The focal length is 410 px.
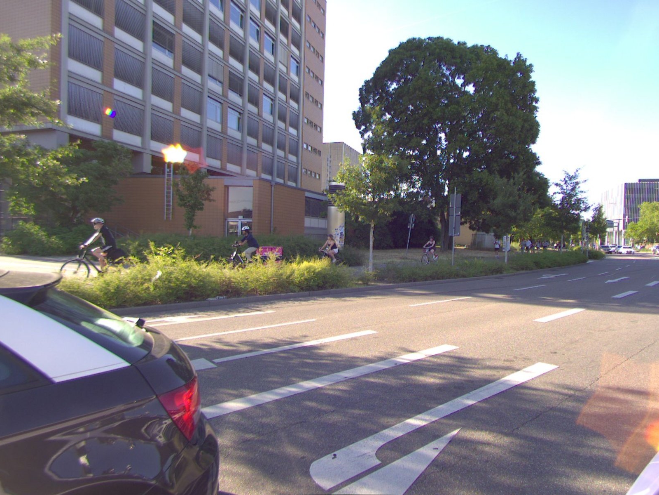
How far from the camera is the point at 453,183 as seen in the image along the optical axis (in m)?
30.6

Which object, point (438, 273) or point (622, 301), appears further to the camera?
point (438, 273)

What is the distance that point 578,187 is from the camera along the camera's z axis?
30393 millimetres

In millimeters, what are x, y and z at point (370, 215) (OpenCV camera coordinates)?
(1488, -1081, 14575)

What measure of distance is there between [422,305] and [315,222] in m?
25.2

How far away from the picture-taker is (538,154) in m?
31.2

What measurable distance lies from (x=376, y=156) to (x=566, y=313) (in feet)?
25.5

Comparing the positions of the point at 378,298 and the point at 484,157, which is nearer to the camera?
the point at 378,298

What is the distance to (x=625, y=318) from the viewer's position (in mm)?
8165

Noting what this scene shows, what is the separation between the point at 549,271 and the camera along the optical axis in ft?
73.0

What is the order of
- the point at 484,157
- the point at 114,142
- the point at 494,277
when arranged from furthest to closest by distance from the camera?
1. the point at 484,157
2. the point at 114,142
3. the point at 494,277

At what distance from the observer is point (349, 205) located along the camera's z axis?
47.5ft

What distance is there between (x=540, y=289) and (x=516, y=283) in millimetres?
2012

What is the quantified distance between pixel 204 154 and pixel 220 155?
289cm

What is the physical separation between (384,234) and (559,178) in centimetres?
1702

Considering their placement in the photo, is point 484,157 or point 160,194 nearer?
point 160,194

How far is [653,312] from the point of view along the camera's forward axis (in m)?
8.88

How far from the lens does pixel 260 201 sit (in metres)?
27.0

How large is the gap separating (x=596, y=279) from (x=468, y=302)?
433 inches

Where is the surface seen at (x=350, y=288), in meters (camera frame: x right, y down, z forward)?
(0.68, 1.26, 12.96)

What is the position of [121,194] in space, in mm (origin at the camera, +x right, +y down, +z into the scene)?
(-12677, -3094, 25558)

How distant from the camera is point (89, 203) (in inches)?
1007

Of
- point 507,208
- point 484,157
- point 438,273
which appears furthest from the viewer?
point 484,157
